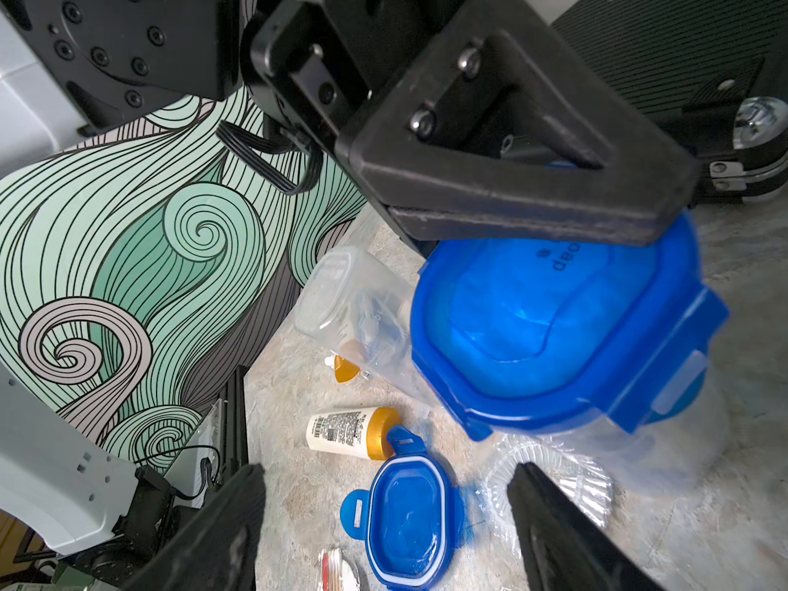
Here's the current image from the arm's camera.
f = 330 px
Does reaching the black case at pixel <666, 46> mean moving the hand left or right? right
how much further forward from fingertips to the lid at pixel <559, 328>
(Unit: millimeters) 16
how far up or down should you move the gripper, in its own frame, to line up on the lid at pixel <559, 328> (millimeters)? up 39
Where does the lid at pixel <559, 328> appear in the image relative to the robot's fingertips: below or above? above
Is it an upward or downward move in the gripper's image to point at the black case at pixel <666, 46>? up
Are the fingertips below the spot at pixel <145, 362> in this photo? yes
